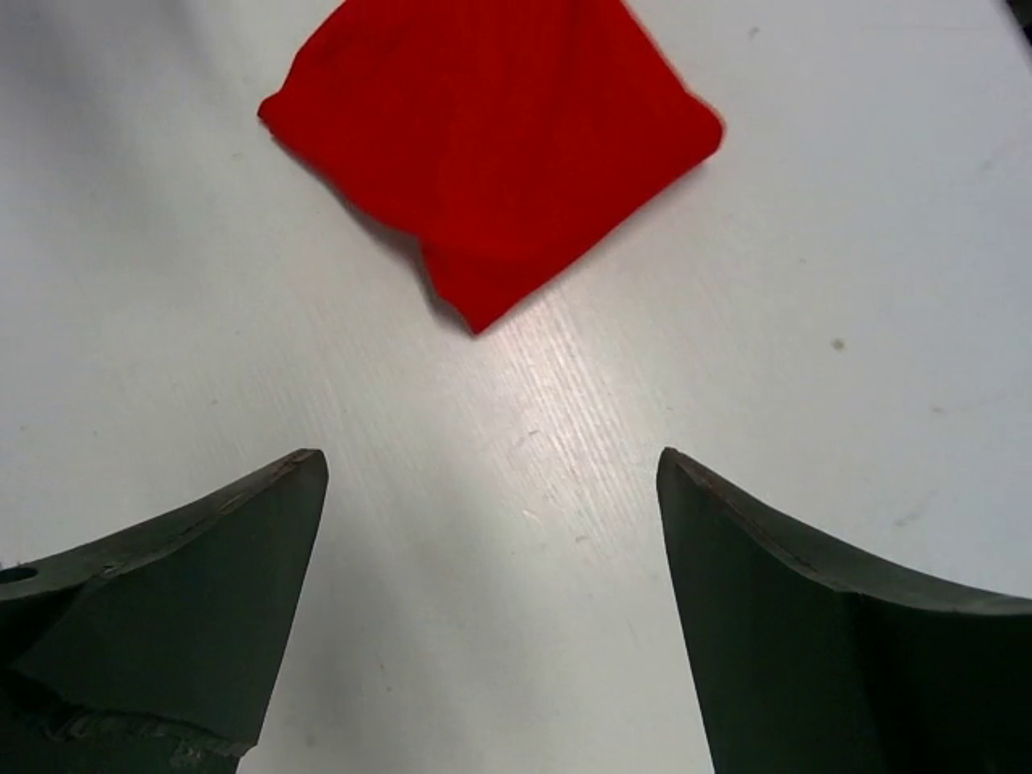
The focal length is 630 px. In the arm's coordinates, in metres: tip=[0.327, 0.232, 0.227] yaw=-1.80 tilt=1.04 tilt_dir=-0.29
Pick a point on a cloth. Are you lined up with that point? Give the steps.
Cloth: pixel (500, 129)
Where the gripper would land if lowered vertically: (468, 482)
Offset right in the image ≈ 0.013 m
Offset up in the image ≈ 0.187 m
Image right, in the arm's axes = (cos(yaw), sin(yaw)) = (cos(-1.80), sin(-1.80)) = (-0.227, -0.974)
Image up, in the arm's axes = (-sin(yaw), cos(yaw)) = (0.974, -0.227)
Move = offset right × image right + offset up × image up = 0.013 × (-0.227, -0.974) + 0.187 × (0.974, -0.227) = (0.179, -0.055) m
Goal = tip + move = (0.327, 0.232) + (0.179, -0.055) = (0.506, 0.177) m
Distance to move = √(0.179² + (-0.055)²) = 0.187 m
Lined up (within 0.02 m)? 0.187 ≥ 0.02, so no
